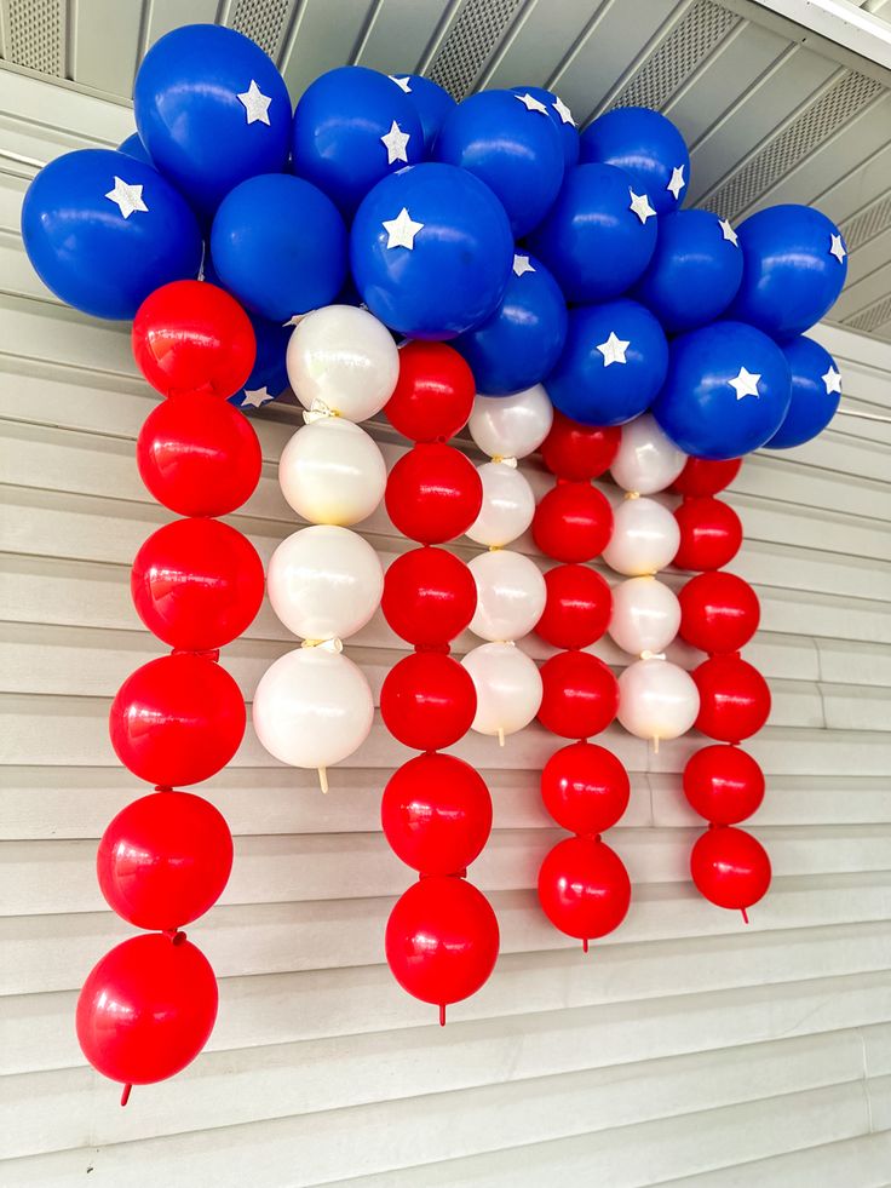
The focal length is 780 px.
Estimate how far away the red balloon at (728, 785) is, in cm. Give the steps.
Endpoints: (682, 785), (765, 785)
Real size ≈ 18.4 cm
Apparent size = 765 - 682 = 83 px
Depth = focal length × real size / apparent size = 780 × 18.4 / 83 = 172.9 cm
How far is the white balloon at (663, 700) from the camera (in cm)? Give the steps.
Endpoints: (657, 657), (657, 743)
Real size ≈ 18.7 cm
Apparent size = 743 - 657 = 86 px
Depth = focal length × real size / apparent size = 780 × 18.7 / 86 = 169.6 cm
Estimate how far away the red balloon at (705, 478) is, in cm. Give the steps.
Endpoints: (668, 490), (742, 461)
Real size ≈ 19.1 cm
Apparent size = √((742 - 668)² + (490 - 461)²) = 79 px
Depth = focal length × real size / apparent size = 780 × 19.1 / 79 = 188.6 cm
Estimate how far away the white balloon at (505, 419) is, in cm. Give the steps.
Endpoints: (467, 423), (552, 423)
Real size ≈ 17.3 cm
Apparent size = 552 - 467 = 85 px
Depth = focal length × real size / apparent size = 780 × 17.3 / 85 = 158.8 cm
